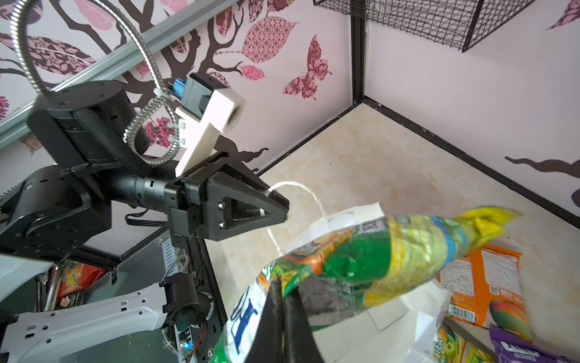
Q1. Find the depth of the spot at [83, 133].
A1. The depth is 167 mm.

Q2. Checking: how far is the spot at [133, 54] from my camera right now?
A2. The spot at [133, 54] sits about 380 mm away.

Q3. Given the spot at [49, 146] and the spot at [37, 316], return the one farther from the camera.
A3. My answer is the spot at [37, 316].

